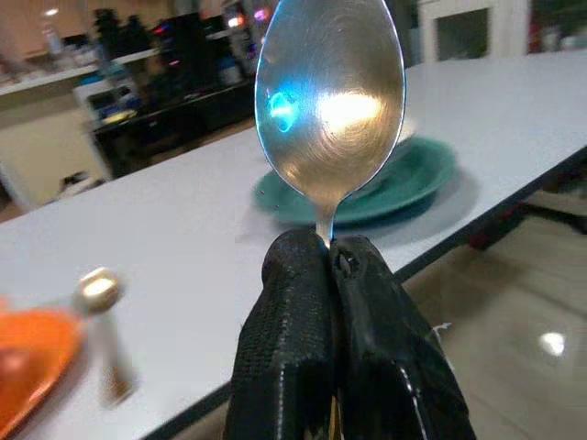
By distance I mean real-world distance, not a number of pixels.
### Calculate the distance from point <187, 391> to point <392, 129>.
Around 222 millimeters, point to point.

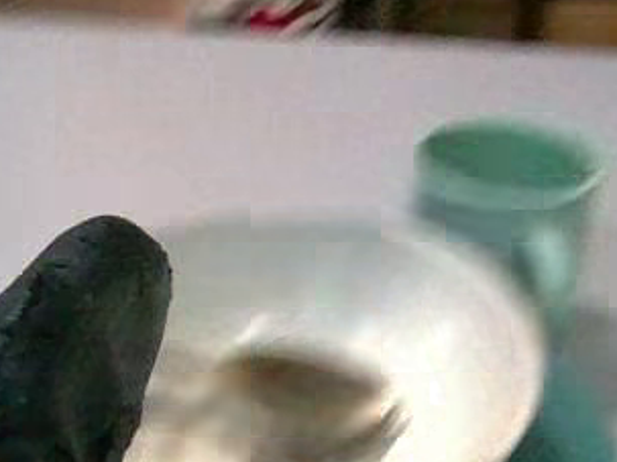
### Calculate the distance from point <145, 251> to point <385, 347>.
Around 214 millimeters, point to point.

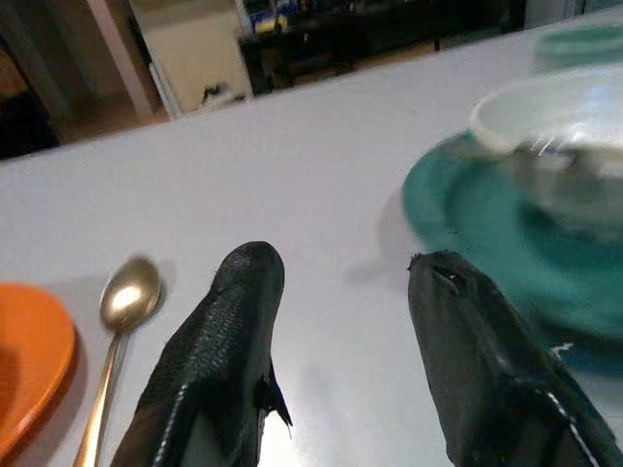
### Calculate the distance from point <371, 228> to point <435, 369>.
Around 212 millimeters, point to point.

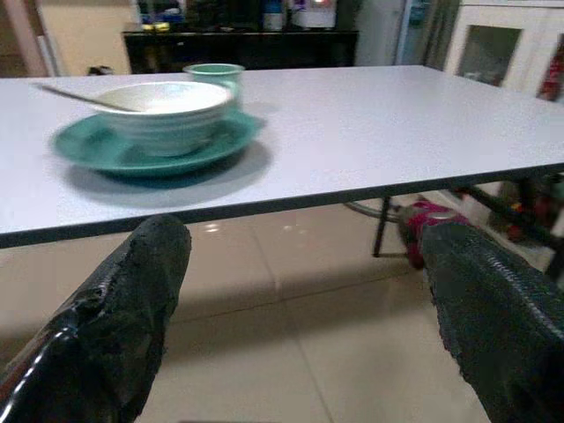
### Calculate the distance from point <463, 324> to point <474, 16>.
Around 1419 millimeters, point to point.

